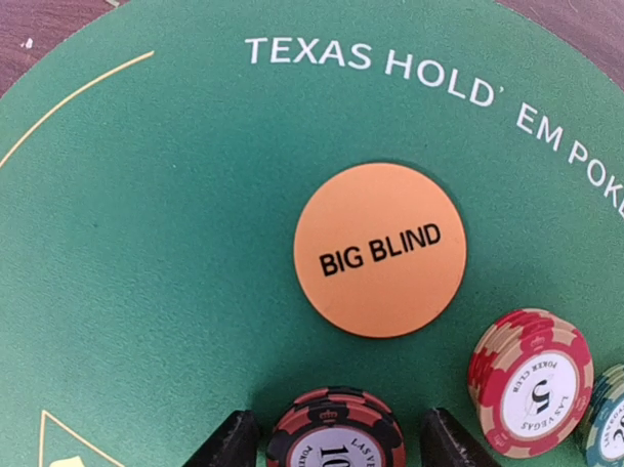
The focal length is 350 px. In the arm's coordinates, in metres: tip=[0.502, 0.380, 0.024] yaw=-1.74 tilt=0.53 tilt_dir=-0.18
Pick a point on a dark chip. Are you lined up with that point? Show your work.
Dark chip: at (335, 442)
Where the gripper would land: (338, 429)
Gap right in the image ≈ -0.001 m
Gap up in the image ≈ 0.000 m
Image right, in the arm's axes = (cos(yaw), sin(yaw)) = (cos(-1.74), sin(-1.74)) = (-0.168, -0.986)
Image up, in the arm's axes = (-sin(yaw), cos(yaw)) = (0.986, -0.168)
Move = gap right × image right + gap up × image up = -0.001 × (-0.168, -0.986) + 0.000 × (0.986, -0.168) = (0.000, 0.001) m
Goal = tip + move = (0.502, 0.380) + (0.000, 0.001) = (0.502, 0.381) m
Distance to move = √(0.000² + 0.001²) = 0.001 m
Lined up (within 0.02 m)? 0.001 < 0.02, so yes
